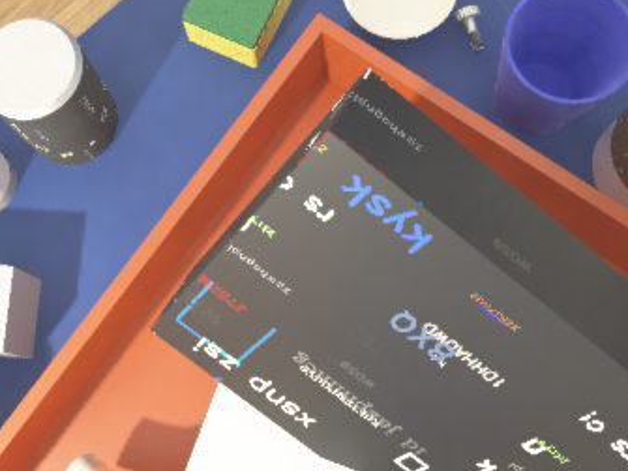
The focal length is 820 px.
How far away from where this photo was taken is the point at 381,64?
57.6 centimetres

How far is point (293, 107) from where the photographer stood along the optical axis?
63.9 cm

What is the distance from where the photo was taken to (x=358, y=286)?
0.388 meters

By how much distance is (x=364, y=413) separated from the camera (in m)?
0.447

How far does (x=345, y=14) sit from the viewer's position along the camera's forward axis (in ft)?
2.188

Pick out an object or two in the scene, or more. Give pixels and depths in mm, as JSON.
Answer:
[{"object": "can", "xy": [47, 91], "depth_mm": 536}]

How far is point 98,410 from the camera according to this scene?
59.5cm

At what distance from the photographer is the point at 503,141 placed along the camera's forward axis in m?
0.563
